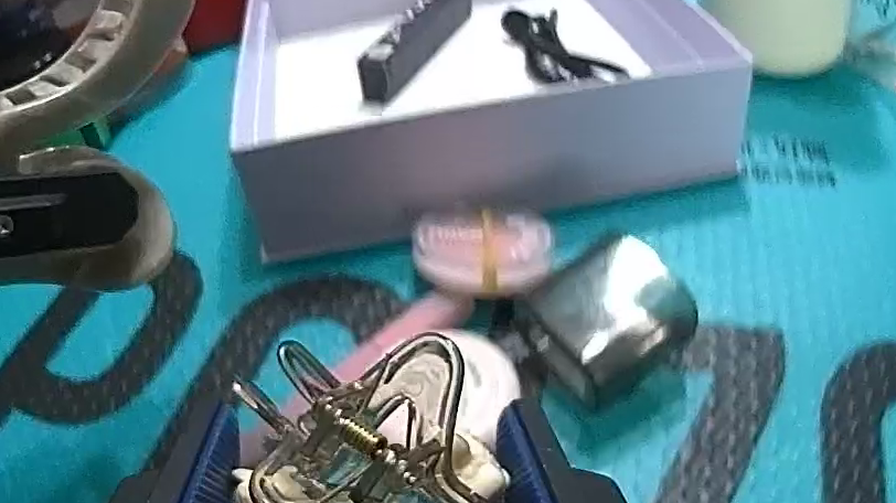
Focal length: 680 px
more remote of the black hair clip at pixel <550, 60> and the round pink compact at pixel <482, 254>: the black hair clip
width of the round pink compact at pixel <482, 254> in scene: 0.051 m
